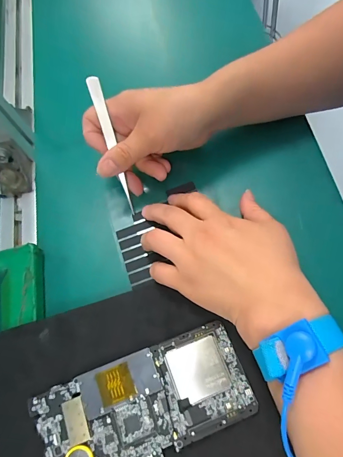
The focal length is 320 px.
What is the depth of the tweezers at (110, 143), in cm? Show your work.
Edge pixels: (89, 76), (134, 216)
Actual span parallel to the image plane ≈ 13.6 cm
Span in pixels = √((134 − 89)² + (216 − 76)²) = 147 px
Depth = focal length × actual span / span in pixels = 320 × 13.6 / 147 = 29.6 cm
